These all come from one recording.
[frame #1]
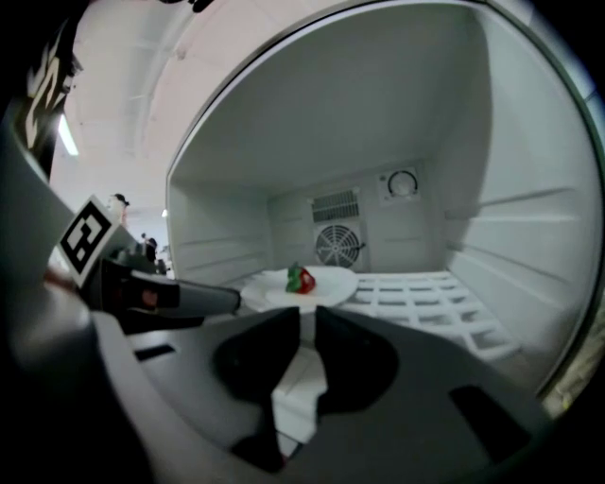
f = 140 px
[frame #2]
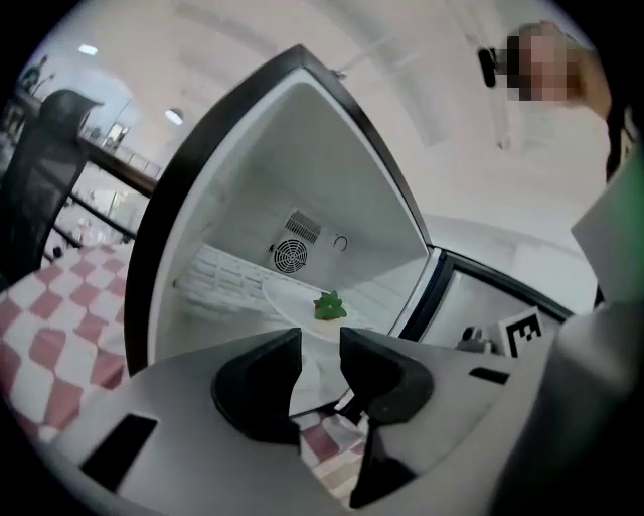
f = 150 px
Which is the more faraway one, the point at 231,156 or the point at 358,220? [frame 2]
The point at 358,220.

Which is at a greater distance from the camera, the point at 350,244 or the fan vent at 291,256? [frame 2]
The point at 350,244.

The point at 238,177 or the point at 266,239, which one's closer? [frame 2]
The point at 238,177.

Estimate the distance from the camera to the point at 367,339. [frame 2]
7.7 cm.

